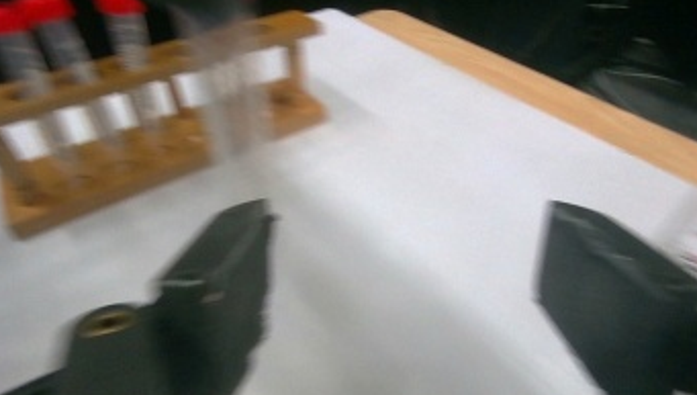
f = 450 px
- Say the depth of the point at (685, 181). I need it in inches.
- 14.0 in
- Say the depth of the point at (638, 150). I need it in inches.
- 15.2 in
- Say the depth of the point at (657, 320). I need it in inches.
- 2.5 in
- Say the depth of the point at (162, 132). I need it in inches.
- 14.0 in
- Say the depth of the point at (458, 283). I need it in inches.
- 10.3 in
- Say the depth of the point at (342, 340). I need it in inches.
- 9.3 in
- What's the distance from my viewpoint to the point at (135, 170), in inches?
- 12.8 in
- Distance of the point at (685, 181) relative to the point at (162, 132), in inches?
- 16.8 in
